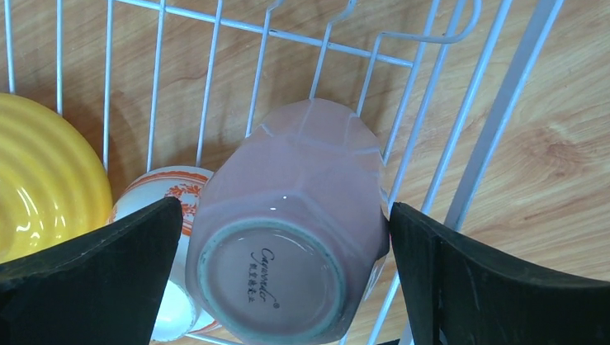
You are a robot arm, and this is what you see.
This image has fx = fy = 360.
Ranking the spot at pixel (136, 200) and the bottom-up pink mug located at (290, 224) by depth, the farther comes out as the spot at pixel (136, 200).
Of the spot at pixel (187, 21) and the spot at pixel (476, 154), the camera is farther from the spot at pixel (187, 21).
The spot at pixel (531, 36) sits 4.0in from the camera.
